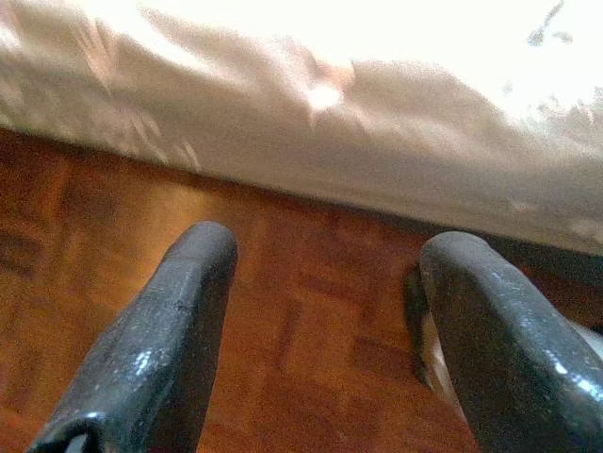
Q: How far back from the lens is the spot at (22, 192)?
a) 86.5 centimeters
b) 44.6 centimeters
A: a
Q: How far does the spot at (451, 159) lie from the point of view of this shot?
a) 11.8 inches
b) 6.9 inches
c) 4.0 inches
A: a
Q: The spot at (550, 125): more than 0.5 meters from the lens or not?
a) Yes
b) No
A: b
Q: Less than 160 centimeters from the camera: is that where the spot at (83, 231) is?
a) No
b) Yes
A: b
